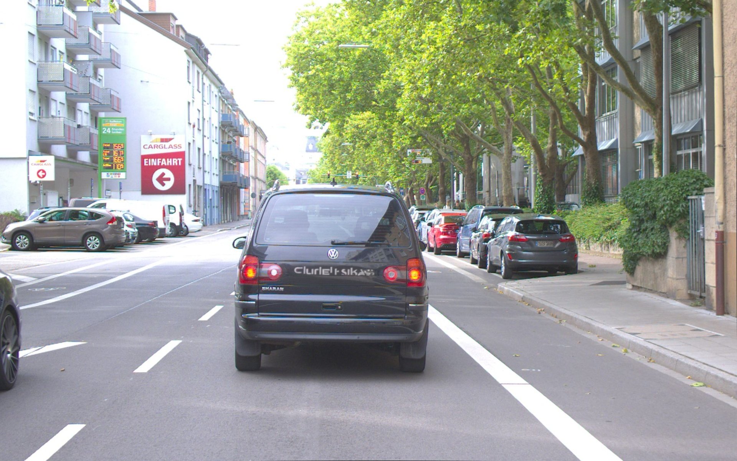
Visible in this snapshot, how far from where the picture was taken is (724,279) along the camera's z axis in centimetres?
1746

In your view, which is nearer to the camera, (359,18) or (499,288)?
(499,288)

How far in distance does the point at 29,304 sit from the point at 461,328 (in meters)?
7.34

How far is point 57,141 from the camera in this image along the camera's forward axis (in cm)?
6712

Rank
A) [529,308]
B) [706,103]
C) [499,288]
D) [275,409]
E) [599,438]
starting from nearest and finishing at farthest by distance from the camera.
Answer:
1. [599,438]
2. [275,409]
3. [529,308]
4. [499,288]
5. [706,103]

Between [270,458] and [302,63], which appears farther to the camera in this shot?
[302,63]

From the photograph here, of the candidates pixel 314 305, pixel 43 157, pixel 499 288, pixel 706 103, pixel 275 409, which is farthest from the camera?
pixel 43 157

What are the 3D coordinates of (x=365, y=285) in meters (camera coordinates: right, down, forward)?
(-0.01, 0.49, 10.89)

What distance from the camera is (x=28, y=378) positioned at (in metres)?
11.0

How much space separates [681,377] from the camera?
1218 cm

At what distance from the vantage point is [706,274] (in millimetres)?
19139

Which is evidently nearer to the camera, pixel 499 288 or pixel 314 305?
pixel 314 305

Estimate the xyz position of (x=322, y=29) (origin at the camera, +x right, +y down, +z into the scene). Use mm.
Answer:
(-2159, -9686, 65374)

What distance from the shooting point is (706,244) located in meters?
19.1

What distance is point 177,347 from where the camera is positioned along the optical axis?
14.2 m

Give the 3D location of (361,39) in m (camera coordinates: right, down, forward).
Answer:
(-0.25, -9.04, 64.26)

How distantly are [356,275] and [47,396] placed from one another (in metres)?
2.67

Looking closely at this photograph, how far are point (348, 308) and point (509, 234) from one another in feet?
69.3

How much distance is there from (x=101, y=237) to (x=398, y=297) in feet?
128

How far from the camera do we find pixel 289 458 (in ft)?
26.0

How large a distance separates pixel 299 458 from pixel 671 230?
1302 cm

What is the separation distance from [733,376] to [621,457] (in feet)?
12.2

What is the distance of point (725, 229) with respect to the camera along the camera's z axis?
57.0 ft
